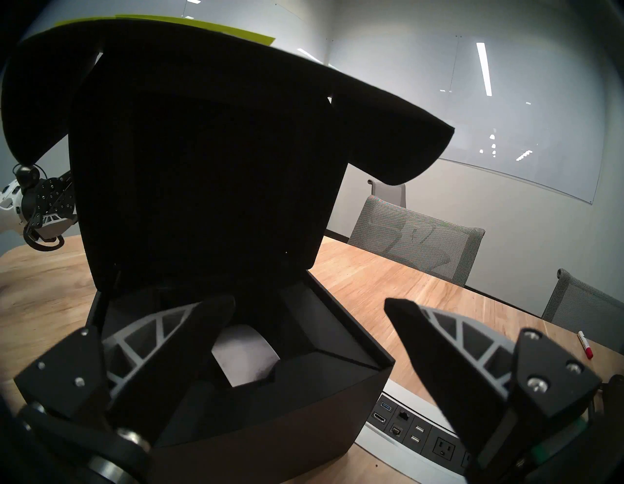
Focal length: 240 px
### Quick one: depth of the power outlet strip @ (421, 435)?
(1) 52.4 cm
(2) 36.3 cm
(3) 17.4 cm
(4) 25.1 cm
4

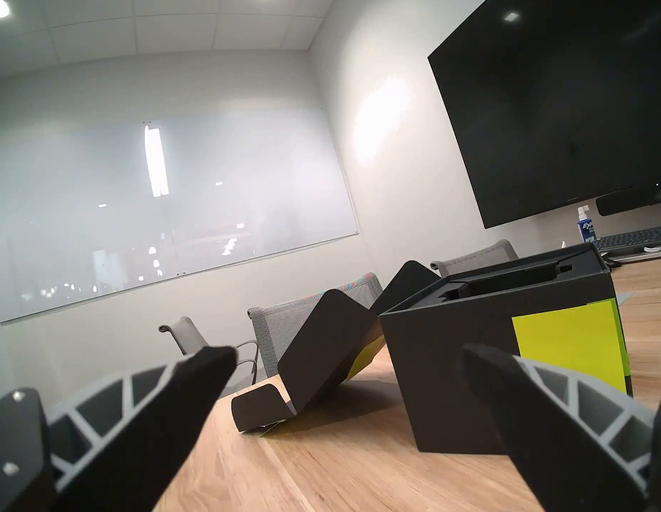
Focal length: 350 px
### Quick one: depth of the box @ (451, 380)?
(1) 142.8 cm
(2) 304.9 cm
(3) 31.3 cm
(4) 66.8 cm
3

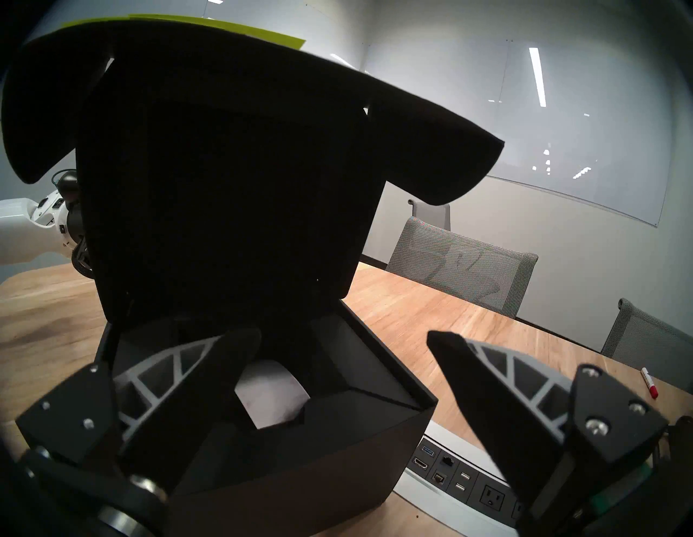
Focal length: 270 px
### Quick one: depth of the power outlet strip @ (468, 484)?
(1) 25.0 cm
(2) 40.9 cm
1

